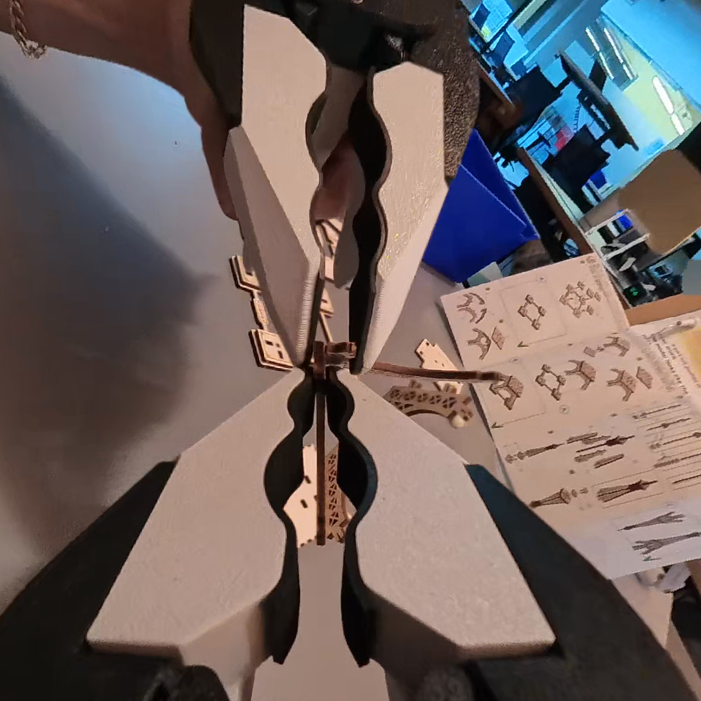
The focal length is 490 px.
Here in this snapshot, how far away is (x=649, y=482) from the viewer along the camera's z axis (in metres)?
0.394

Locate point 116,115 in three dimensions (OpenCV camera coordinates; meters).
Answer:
(-0.150, -0.145, 0.324)

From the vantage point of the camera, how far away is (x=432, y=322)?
507mm

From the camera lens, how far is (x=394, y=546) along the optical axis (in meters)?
0.074

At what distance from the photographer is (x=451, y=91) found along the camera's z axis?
0.170m

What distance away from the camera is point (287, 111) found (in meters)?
0.142

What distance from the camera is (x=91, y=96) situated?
31.6 cm

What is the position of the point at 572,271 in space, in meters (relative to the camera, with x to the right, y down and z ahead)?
(0.224, -0.074, 0.530)

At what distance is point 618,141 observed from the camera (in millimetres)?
5156

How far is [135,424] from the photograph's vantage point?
7.93 inches

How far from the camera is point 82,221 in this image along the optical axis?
0.249 meters
